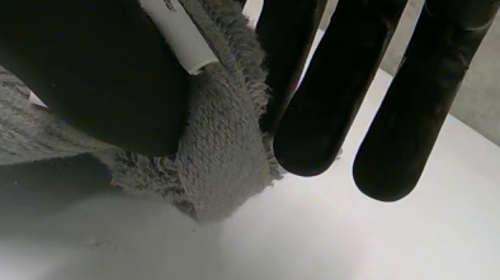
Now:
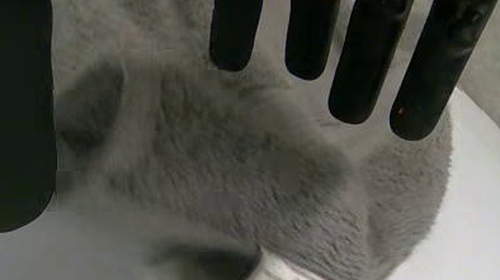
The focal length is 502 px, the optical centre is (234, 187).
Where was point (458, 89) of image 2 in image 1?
[385, 75]
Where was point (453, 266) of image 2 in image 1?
[326, 247]
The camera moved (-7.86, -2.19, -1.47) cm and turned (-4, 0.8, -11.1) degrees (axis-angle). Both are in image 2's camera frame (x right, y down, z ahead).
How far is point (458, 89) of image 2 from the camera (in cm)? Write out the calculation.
In image 1: (385, 75)
Lens distortion: small
Without the rotation = (385, 75) rotated by (4, -0.8, 11.1) degrees = (402, 70)
Parallax in x = 402 - 458 = -56 px
Pixels from centre = 402 - 234 = 168 px
Depth = (focal length * move right - pixels from centre * move ahead) / parallax = (502 * (-7.86) - 168 * (-1.47)) / (-56) = (-3945.72 - (-246.96)) / (-56) = -3698.76 / (-56) = 66.0 cm
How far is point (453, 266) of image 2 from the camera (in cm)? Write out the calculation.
In image 1: (326, 247)
Lens distortion: small
Without the rotation = (326, 247) rotated by (4, -0.8, 11.1) degrees = (308, 228)
Parallax in x = 308 - 453 = -145 px
Pixels from centre = 308 - 234 = 74 px
Depth = (focal length * move right - pixels from centre * move ahead) / parallax = (502 * (-7.86) - 74 * (-1.47)) / (-145) = (-3945.72 - (-108.78)) / (-145) = -3836.94 / (-145) = 26.5 cm
